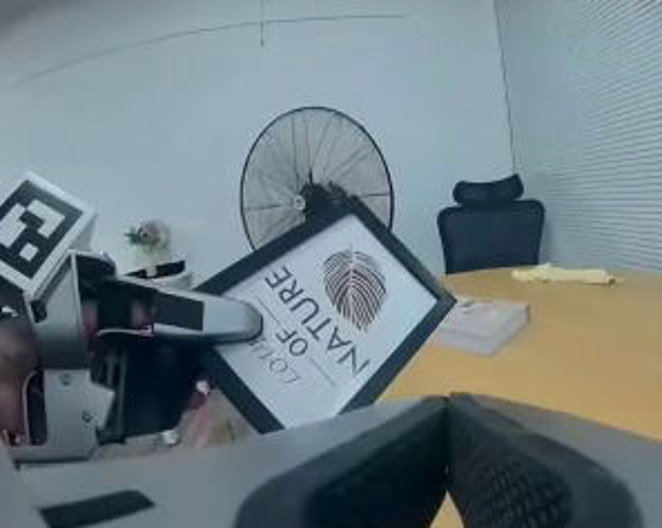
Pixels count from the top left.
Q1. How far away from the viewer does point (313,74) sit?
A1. Point (313,74) is at a depth of 1797 millimetres.

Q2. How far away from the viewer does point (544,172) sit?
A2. Point (544,172) is at a depth of 1254 millimetres.

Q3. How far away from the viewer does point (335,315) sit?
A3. Point (335,315) is at a depth of 259 millimetres.

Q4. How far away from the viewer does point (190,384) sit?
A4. Point (190,384) is at a depth of 253 millimetres.

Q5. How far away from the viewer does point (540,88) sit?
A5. Point (540,88) is at a depth of 1158 millimetres.

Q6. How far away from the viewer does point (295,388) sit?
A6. Point (295,388) is at a depth of 237 millimetres.

